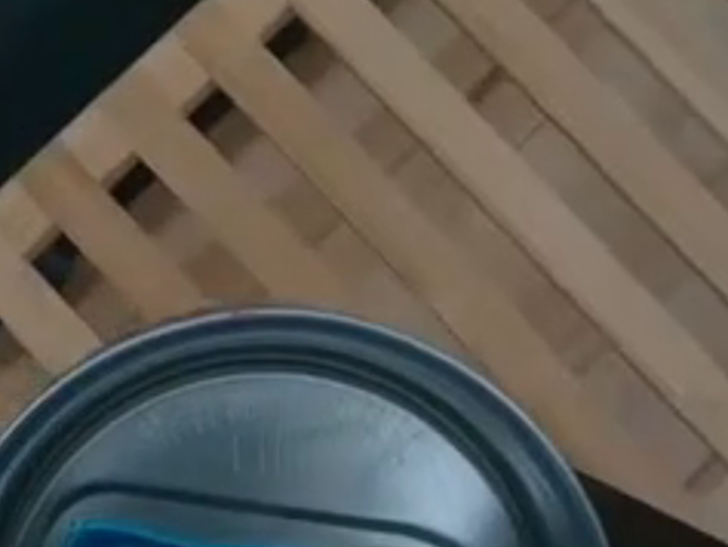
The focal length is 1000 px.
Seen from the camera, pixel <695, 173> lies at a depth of 0.271 m.
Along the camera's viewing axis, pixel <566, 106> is 0.264 m out.
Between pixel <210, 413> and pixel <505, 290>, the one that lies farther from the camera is pixel <505, 290>.
